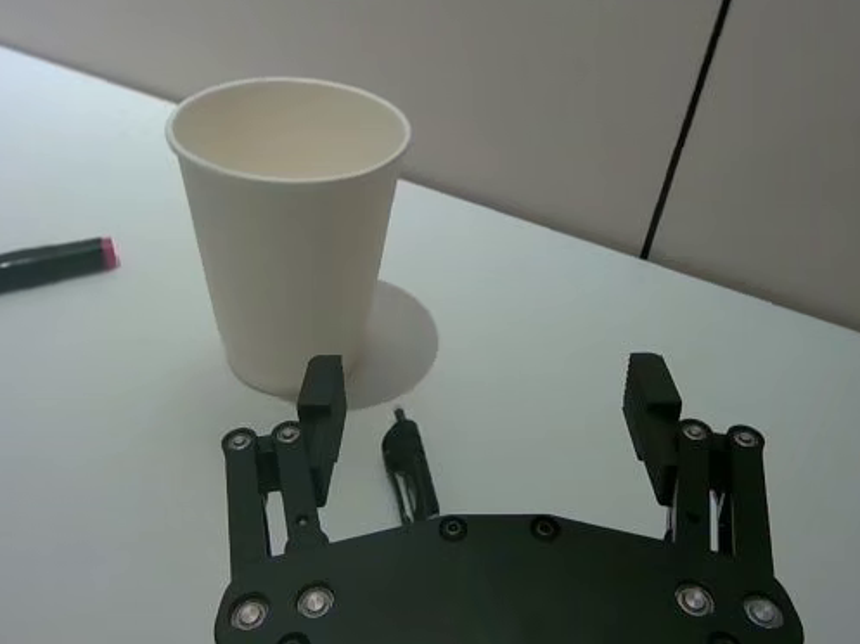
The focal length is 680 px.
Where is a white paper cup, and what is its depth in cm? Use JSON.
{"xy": [288, 160], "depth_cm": 29.8}
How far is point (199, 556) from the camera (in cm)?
22.9
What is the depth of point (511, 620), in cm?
10.0
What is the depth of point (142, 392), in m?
0.284
